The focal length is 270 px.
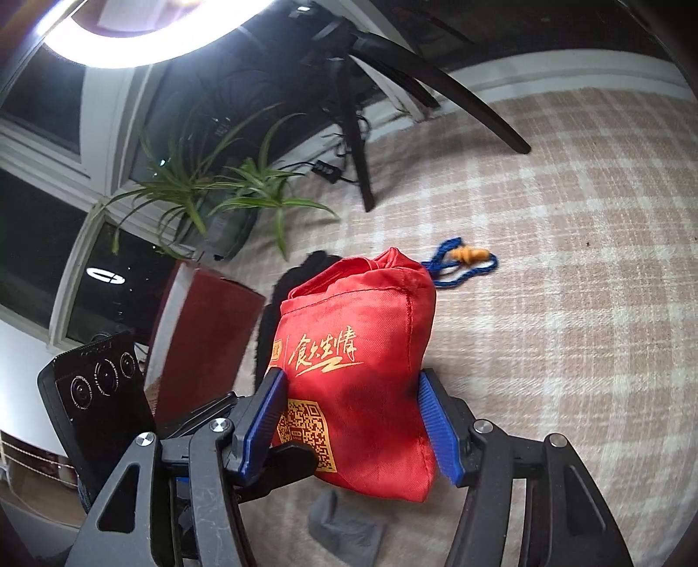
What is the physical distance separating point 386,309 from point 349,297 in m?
0.018

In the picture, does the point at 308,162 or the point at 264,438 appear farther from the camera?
the point at 308,162

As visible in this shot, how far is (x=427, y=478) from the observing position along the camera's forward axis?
3.71 inches

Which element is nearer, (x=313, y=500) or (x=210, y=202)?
(x=313, y=500)

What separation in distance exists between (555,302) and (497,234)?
6.4 cm

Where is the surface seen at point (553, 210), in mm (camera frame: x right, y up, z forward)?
(145, 65, 139)

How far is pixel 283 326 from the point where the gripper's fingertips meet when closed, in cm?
4.5

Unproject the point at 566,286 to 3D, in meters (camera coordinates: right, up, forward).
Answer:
(0.135, 0.010, 0.125)

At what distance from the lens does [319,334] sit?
11.6 centimetres

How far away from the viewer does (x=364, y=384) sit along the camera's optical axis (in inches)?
3.96

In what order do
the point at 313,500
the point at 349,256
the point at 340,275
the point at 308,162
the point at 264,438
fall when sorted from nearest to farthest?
the point at 264,438
the point at 340,275
the point at 313,500
the point at 349,256
the point at 308,162

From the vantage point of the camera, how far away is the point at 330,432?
0.341ft

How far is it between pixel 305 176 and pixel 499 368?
37.8 cm

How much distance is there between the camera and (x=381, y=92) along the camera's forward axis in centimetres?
27.3

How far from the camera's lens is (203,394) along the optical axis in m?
0.293

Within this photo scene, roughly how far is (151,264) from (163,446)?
810 mm

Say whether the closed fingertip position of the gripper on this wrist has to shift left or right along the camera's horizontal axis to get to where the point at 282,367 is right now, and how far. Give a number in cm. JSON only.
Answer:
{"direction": "left", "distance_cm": 3.3}

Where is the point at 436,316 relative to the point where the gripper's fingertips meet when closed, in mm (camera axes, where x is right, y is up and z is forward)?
(60, 27, 51)

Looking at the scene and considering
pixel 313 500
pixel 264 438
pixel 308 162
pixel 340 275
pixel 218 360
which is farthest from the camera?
pixel 308 162

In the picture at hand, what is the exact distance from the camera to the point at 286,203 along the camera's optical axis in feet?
0.984

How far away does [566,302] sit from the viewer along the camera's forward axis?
0.123 meters

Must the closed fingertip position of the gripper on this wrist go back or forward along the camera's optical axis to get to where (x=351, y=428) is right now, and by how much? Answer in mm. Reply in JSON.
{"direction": "back", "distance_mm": 27}

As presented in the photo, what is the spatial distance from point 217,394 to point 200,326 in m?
0.094

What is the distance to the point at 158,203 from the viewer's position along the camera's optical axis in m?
0.583

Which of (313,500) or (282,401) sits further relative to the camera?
(313,500)

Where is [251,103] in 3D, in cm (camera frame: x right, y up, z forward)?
(-14.8, 30.7, 30.9)

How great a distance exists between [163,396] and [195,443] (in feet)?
0.893
